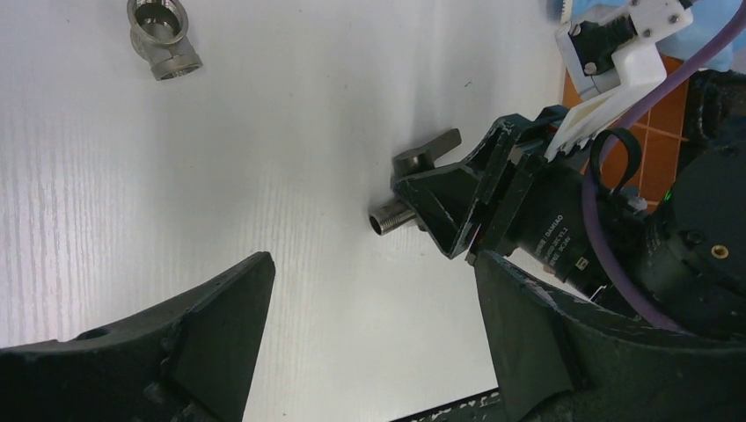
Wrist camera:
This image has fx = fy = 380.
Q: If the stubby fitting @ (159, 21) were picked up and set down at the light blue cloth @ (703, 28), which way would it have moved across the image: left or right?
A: right
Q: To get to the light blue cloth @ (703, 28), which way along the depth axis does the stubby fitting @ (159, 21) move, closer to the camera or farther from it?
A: farther
